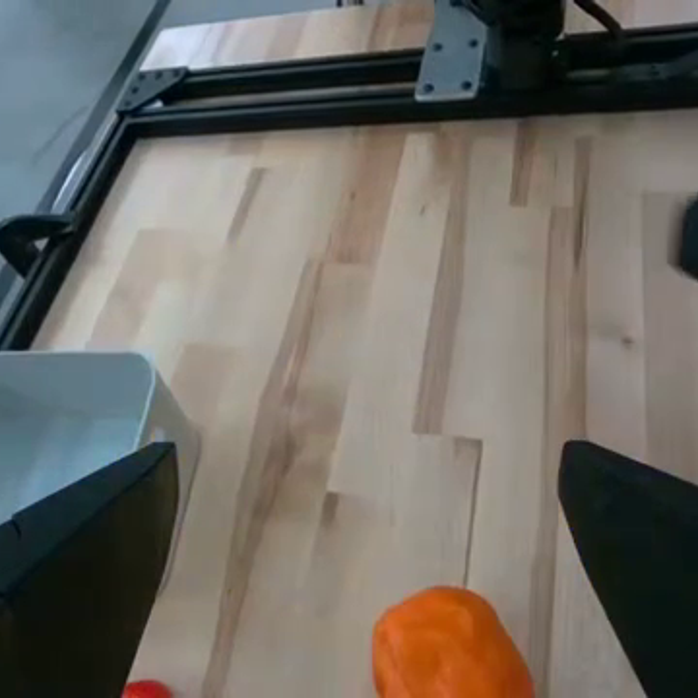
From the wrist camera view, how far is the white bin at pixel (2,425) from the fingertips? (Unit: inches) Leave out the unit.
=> 16.9
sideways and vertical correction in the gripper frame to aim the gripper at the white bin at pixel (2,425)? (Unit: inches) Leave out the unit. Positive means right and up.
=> [-9.6, -6.0]
